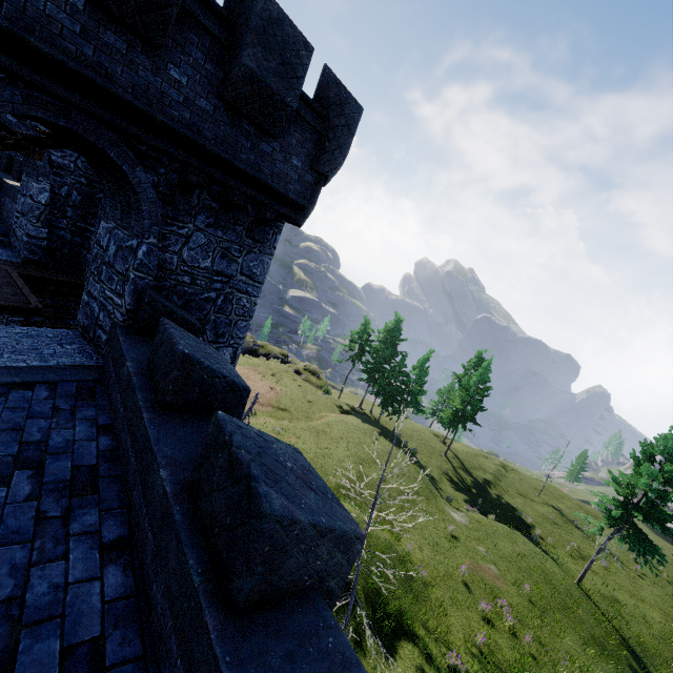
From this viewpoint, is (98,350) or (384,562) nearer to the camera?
(98,350)

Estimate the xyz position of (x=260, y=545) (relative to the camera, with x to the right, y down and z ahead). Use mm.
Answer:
(-534, 1462, 2357)

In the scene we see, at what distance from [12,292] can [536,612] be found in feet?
94.9

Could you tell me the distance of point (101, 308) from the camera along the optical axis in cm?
744

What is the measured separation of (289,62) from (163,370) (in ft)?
20.2

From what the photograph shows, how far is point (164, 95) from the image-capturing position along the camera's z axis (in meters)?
5.61

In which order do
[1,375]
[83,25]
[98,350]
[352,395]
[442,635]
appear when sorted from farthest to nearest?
[352,395] → [442,635] → [98,350] → [1,375] → [83,25]

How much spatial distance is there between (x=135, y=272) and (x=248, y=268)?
2.79m

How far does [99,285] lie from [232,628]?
25.1ft

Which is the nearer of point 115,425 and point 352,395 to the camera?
point 115,425

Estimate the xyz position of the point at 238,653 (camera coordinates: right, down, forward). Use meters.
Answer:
(-0.66, 2.12, 2.25)

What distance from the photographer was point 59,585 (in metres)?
3.16

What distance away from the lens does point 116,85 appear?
5109 mm

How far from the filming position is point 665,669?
21641mm

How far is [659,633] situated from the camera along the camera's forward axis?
24.6 metres

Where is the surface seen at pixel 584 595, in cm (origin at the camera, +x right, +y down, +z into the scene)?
(1777, 1860, 2414)

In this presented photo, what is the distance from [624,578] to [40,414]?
44.4 metres

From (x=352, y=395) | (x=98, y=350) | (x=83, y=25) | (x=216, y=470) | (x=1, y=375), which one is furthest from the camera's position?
(x=352, y=395)

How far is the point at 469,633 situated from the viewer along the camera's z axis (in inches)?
639

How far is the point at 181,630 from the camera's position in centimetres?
261

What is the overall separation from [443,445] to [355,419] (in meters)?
15.5

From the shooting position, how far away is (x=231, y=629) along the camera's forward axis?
238 cm

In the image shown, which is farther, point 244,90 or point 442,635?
point 442,635
